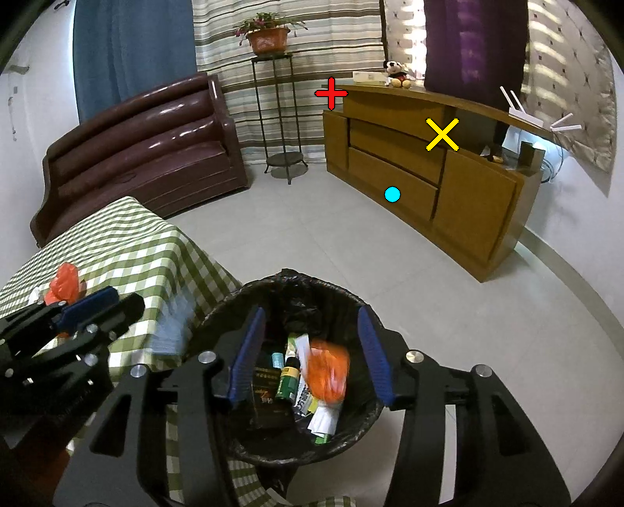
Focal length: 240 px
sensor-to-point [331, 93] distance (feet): 5.0
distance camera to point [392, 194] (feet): 4.0
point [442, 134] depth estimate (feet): 2.4
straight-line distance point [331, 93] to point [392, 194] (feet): 3.3
